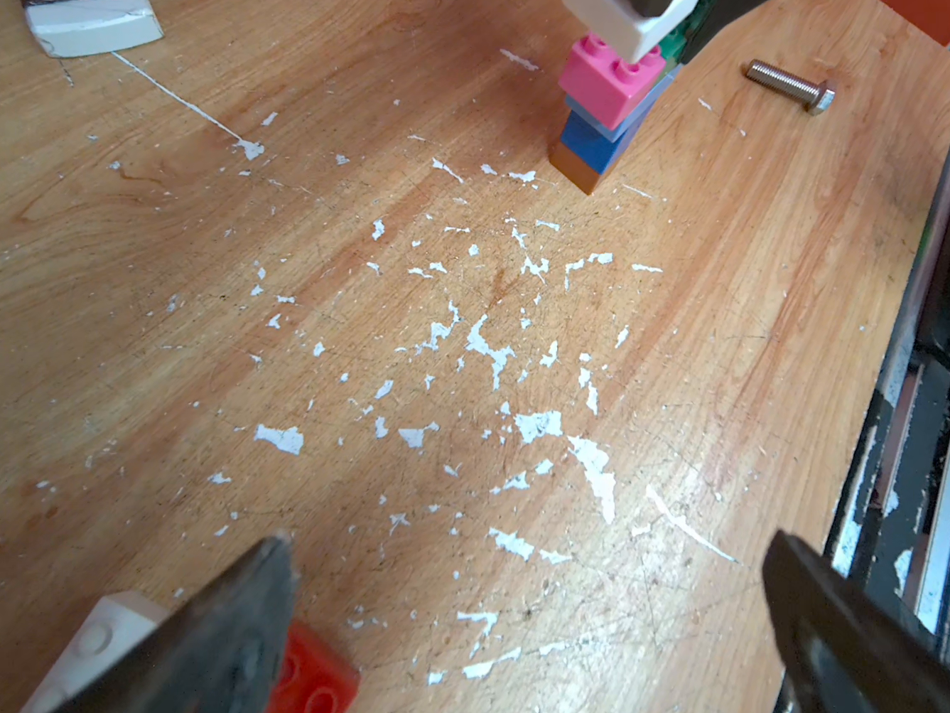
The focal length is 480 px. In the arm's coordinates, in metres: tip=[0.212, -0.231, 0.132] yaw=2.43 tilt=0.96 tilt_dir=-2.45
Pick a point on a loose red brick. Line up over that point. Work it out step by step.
Loose red brick: pixel (314, 684)
Where the gripper would land: (456, 554)
Error right in the picture ≈ -0.047 m
Error up in the picture ≈ -0.035 m
Picture right, in the arm's axes = (cos(yaw), sin(yaw)) = (cos(2.43), sin(2.43)) = (-0.757, 0.653)
Picture up, in the arm's axes = (-sin(yaw), cos(yaw)) = (-0.653, -0.757)
Move = error right * picture right + error up * picture up = -0.047 * (-0.757, 0.653) + (-0.035) * (-0.653, -0.757) = (0.058, -0.004) m
New position = tip + move = (0.212, -0.231) + (0.058, -0.004) = (0.270, -0.235) m
Length of the move = sqrt(0.058^2 + (-0.004)^2) = 0.058 m
Lined up before moving (within 0.02 m)? 0.058 >= 0.02, so no
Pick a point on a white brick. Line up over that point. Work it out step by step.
White brick: pixel (87, 645)
Where the gripper would land: (456, 554)
Error right in the picture ≈ -0.114 m
Error up in the picture ≈ -0.022 m
Picture right, in the arm's axes = (cos(yaw), sin(yaw)) = (cos(2.43), sin(2.43)) = (-0.757, 0.653)
Picture up, in the arm's axes = (-sin(yaw), cos(yaw)) = (-0.653, -0.757)
Move = error right * picture right + error up * picture up = -0.114 * (-0.757, 0.653) + (-0.022) * (-0.653, -0.757) = (0.101, -0.058) m
New position = tip + move = (0.212, -0.231) + (0.101, -0.058) = (0.313, -0.289) m
Length of the move = sqrt(0.101^2 + (-0.058)^2) = 0.116 m
Lined up before moving (within 0.02 m)? 0.116 >= 0.02, so no
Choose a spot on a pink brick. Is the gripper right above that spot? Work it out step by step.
Pink brick: pixel (609, 79)
Where the gripper would land: (456, 554)
Error right in the picture ≈ 0.045 m
Error up in the picture ≈ 0.172 m
Picture right, in the arm's axes = (cos(yaw), sin(yaw)) = (cos(2.43), sin(2.43)) = (-0.757, 0.653)
Picture up, in the arm's axes = (-sin(yaw), cos(yaw)) = (-0.653, -0.757)
Move = error right * picture right + error up * picture up = 0.045 * (-0.757, 0.653) + 0.172 * (-0.653, -0.757) = (-0.146, -0.101) m
New position = tip + move = (0.212, -0.231) + (-0.146, -0.101) = (0.066, -0.332) m
Length of the move = sqrt((-0.146)^2 + (-0.101)^2) = 0.178 m
Lined up (within 0.02 m)? 0.178 >= 0.02, so no
